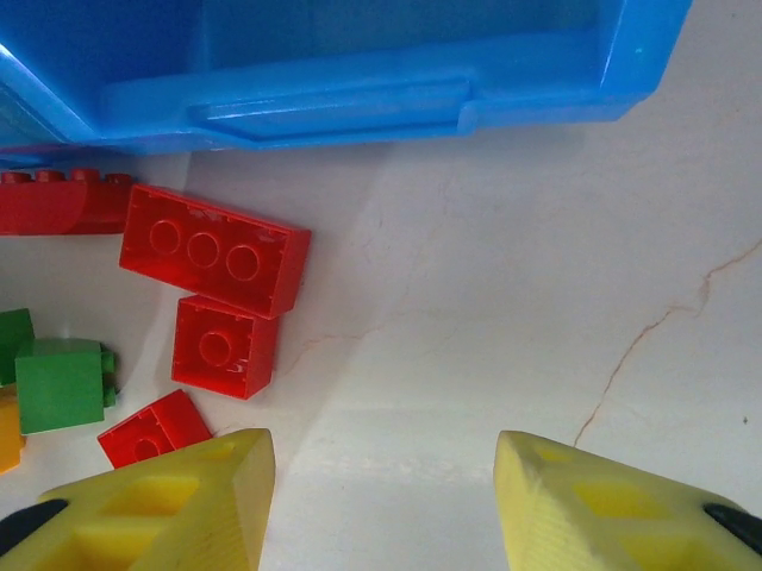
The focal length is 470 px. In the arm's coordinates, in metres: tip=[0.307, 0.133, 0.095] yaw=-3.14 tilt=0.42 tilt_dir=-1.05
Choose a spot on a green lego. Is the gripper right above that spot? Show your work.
Green lego: at (17, 332)
Going straight down, the gripper lands at: (432, 354)
Error right in the picture ≈ -0.188 m
Error up in the picture ≈ -0.001 m
Picture right, in the arm's axes = (cos(yaw), sin(yaw)) = (cos(-3.14), sin(-3.14)) = (-1.000, -0.002)
Picture up, in the arm's axes = (-sin(yaw), cos(yaw)) = (0.002, -1.000)
Move = error right × picture right + error up × picture up = -0.188 × (-1.000, -0.002) + (-0.001) × (0.002, -1.000) = (0.188, 0.001) m
Target = tip + move = (0.307, 0.133) + (0.188, 0.001) = (0.495, 0.134) m
Distance to move = √(0.188² + 0.001²) = 0.188 m
Lined up (within 0.02 m)? 0.188 ≥ 0.02, so no
